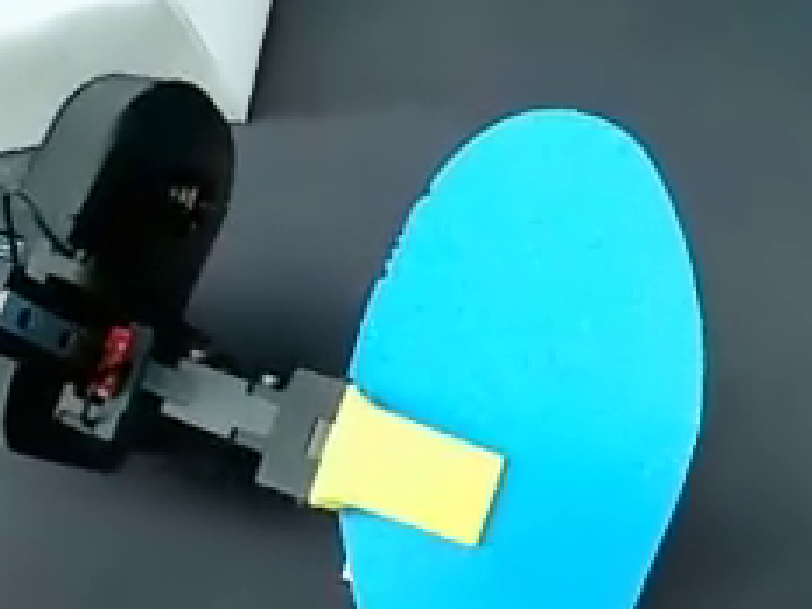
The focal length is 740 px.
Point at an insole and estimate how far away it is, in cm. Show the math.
Location: (530, 320)
Edges: (349, 558), (646, 572)
Size in the image = √((646 - 349)² + (572 - 558)²) = 297 px
True size ≈ 6.6 cm
Depth = focal length × true size / size in the image = 740 × 6.6 / 297 = 16.4 cm
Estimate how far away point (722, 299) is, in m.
0.41
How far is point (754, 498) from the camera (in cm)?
39.2
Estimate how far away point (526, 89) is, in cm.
43.3
